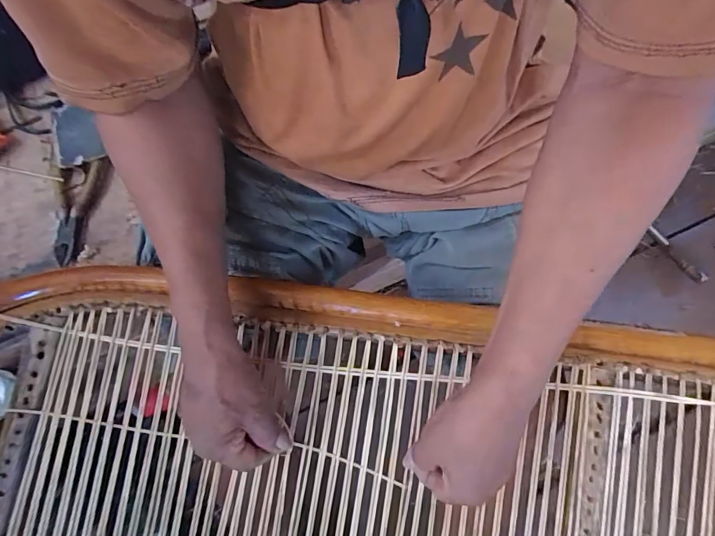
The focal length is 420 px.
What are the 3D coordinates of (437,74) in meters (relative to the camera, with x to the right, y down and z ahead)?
(0.055, -0.133, 0.292)

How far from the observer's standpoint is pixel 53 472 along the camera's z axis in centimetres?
37.5

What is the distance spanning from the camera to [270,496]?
378 millimetres

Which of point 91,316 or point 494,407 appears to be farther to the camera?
point 91,316

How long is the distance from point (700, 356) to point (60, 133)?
0.738 metres

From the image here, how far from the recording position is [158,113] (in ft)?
1.039

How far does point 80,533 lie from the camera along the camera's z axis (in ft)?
1.210

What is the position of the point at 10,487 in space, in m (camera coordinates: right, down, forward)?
(-0.300, 0.189, 0.366)

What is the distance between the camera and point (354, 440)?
1.238 ft

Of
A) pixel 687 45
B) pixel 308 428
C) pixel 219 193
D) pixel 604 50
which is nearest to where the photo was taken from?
pixel 687 45

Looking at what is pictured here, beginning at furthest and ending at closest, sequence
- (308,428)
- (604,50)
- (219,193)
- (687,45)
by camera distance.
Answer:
1. (308,428)
2. (219,193)
3. (604,50)
4. (687,45)

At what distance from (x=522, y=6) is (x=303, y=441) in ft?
1.213

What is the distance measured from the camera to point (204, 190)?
0.332 metres

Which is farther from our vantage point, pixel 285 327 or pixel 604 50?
pixel 285 327

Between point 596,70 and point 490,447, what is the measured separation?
0.794ft

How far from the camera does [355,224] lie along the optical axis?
0.446 metres

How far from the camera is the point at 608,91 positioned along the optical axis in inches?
9.70

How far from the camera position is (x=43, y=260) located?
1.598ft

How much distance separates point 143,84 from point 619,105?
0.305 meters

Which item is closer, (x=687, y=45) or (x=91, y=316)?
(x=687, y=45)

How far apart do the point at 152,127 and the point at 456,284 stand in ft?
0.982

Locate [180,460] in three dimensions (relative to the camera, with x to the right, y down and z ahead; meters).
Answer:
(-0.160, 0.174, 0.384)

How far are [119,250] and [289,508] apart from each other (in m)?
0.348
